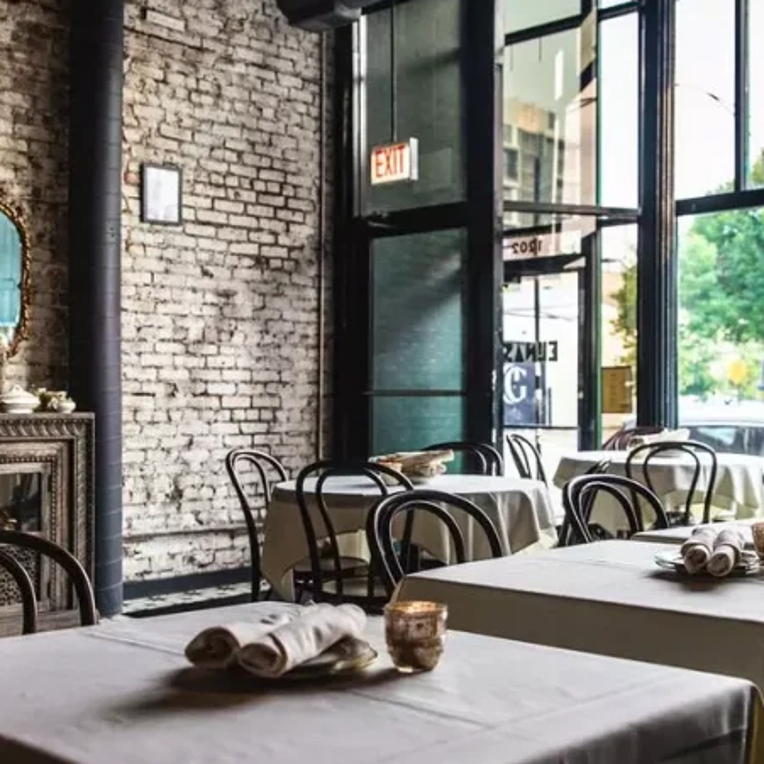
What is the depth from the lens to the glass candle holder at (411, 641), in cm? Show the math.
Edges: (415, 600), (415, 672)
Real size across the view ≈ 9.3 cm
Size in pixels = 672 - 600 = 72 px
Focal length ≈ 1120 px
Distance from the camera = focal length · real size / size in pixels = 1120 · 9.3 / 72 = 144.7 cm
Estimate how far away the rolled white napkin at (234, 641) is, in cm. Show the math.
Edges: (190, 640), (284, 623)
Real size across the view ≈ 12.2 cm
Size in pixels = √((284 - 190)² + (640 - 623)²) = 96 px
Distance from the camera = focal length · real size / size in pixels = 1120 · 12.2 / 96 = 142.3 cm
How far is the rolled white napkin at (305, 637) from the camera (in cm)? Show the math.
Edges: (236, 655), (368, 636)
Real size across the view ≈ 16.6 cm
Size in pixels = √((368 - 236)² + (655 - 636)²) = 133 px
Distance from the camera = focal length · real size / size in pixels = 1120 · 16.6 / 133 = 139.8 cm
